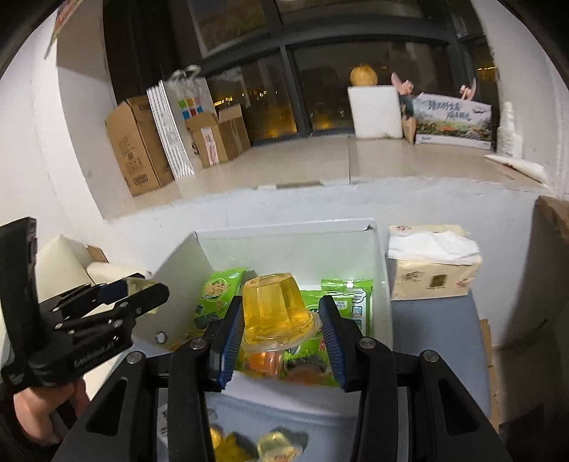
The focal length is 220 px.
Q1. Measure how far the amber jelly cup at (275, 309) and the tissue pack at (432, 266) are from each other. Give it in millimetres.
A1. The distance of the amber jelly cup at (275, 309) from the tissue pack at (432, 266) is about 230 millimetres.

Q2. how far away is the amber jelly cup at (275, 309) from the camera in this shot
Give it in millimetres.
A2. The image puts the amber jelly cup at (275, 309) at a depth of 101 millimetres.

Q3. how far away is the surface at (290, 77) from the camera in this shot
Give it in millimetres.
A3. The estimated depth of the surface at (290, 77) from the camera is 678 millimetres.

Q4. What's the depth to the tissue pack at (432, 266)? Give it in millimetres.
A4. Seen from the camera, the tissue pack at (432, 266) lies at a depth of 227 millimetres.

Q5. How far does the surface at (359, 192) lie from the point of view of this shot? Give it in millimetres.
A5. The surface at (359, 192) appears at a camera distance of 364 millimetres.

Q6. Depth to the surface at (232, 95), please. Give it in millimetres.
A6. The surface at (232, 95) is at a depth of 799 millimetres.

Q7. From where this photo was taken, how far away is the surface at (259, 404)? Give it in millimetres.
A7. The distance between the lens and the surface at (259, 404) is 207 millimetres.

